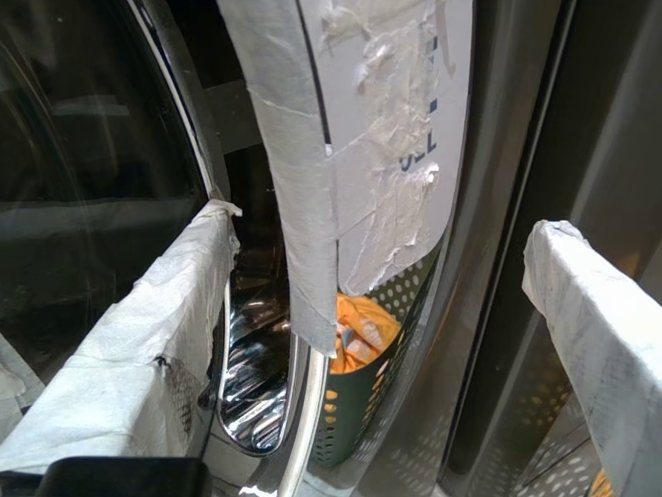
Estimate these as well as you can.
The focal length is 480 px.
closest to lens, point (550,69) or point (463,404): point (550,69)
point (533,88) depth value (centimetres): 19.0
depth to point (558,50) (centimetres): 18.0
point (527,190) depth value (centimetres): 22.6
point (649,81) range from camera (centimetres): 19.2
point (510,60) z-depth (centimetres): 17.8
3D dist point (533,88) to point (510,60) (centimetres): 1.9
